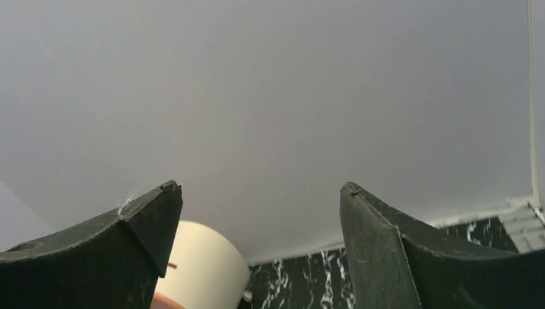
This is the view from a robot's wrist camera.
Input: Pixel column 30, row 209 is it farther from camera than pixel column 525, row 58?
Output: Yep.
Input: Pixel column 386, row 18 is it farther from camera than pixel column 115, row 60?
Output: Nope.
Input: Pixel column 119, row 98 is it farther from camera than pixel column 303, row 240?
Output: Nope.
Input: Pixel column 115, row 60 is how far from pixel column 119, row 98?
Output: Approx. 83 millimeters.
Input: Roughly how far is pixel column 525, row 58 from pixel column 386, row 18 in the actual scene?
Output: Approx. 241 millimeters.
